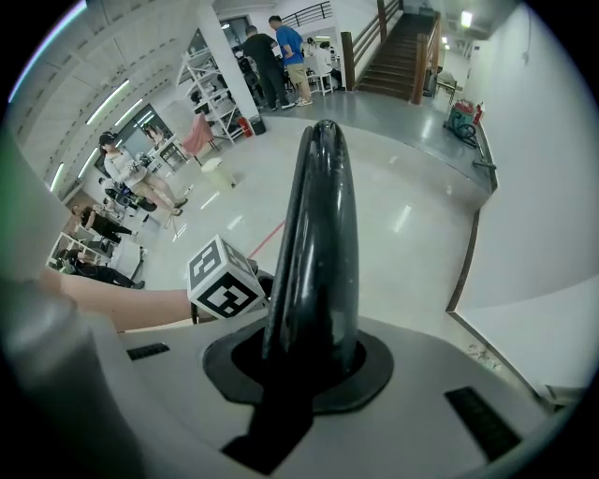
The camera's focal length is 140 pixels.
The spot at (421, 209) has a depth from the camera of 1.0 m.
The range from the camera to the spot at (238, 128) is 2.3 m.
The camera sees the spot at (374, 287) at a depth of 0.9 m.
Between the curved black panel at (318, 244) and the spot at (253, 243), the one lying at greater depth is the spot at (253, 243).
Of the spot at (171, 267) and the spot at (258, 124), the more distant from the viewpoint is the spot at (258, 124).
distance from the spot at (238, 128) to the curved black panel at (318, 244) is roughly 3.5 m
